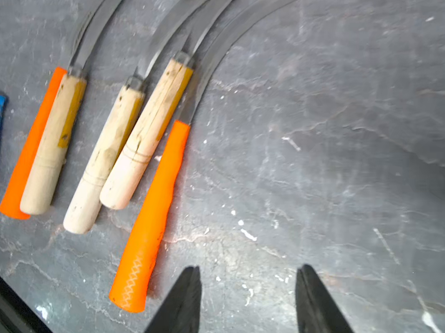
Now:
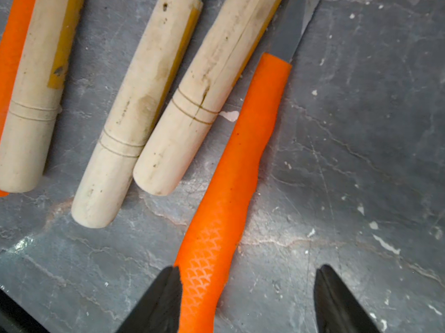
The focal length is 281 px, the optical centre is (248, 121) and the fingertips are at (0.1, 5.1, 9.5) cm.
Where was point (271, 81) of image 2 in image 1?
[178, 136]
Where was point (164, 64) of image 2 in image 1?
[119, 129]
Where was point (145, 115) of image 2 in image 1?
[108, 159]
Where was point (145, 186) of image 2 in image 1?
[105, 202]
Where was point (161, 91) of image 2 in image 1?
[118, 145]
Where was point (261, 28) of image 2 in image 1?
[170, 107]
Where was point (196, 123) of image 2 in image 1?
[134, 162]
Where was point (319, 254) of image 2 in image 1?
[211, 245]
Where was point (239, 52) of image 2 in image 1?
[157, 121]
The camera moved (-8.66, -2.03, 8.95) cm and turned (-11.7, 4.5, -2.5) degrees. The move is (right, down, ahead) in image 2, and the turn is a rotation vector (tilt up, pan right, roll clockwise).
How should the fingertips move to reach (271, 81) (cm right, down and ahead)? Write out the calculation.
Match in image 1: (178, 136)
Lens distortion: small
Corrected for the turn = (178, 136) rotated by (11.7, -4.5, 2.5) degrees = (154, 74)
Parallax in x = 154 − 271 = -117 px
Pixels from centre = 154 − 248 = -94 px
Depth = (focal length × move right − pixels from centre × move ahead) ÷ parallax = (281 × (-8.66) − (-94) × 8.95) ÷ (-117) = (-2433.46 − (-841.3)) ÷ (-117) = -1592.16 ÷ (-117) = 13.6 cm
Right of the camera = (x − centre x) × depth ÷ focal length = (271 − 248) × 13.6 ÷ 281 = 1.1 cm
Down from the camera = (y − centre y) × depth ÷ focal length = (81 − 121) × 13.6 ÷ 281 = -1.9 cm
From the fingertips = (right, down, depth) − fingertips = (1.1, -1.9, 13.6) − (0.1, 5.1, 9.5) = (1.0, -7.0, 4.1) cm
Is that point where the fingertips would close? no
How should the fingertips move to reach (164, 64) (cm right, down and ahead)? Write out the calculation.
Match in image 1: (119, 129)
Lens distortion: small
Corrected for the turn = (119, 129) rotated by (11.7, -4.5, 2.5) degrees = (90, 64)
Parallax in x = 90 − 164 = -74 px
Pixels from centre = 90 − 248 = -158 px
Depth = (focal length × move right − pixels from centre × move ahead) ÷ parallax = (281 × (-8.66) − (-158) × 8.95) ÷ (-74) = (-2433.46 − (-1414.1)) ÷ (-74) = -1019.36 ÷ (-74) = 13.8 cm
Right of the camera ≈ -4.1 cm
Down from the camera ≈ -2.6 cm
From the fingertips = (right, down, depth) − fingertips = (-4.1, -2.6, 13.8) − (0.1, 5.1, 9.5) = (-4.2, -7.7, 4.3) cm
Is that point where the fingertips would close? no
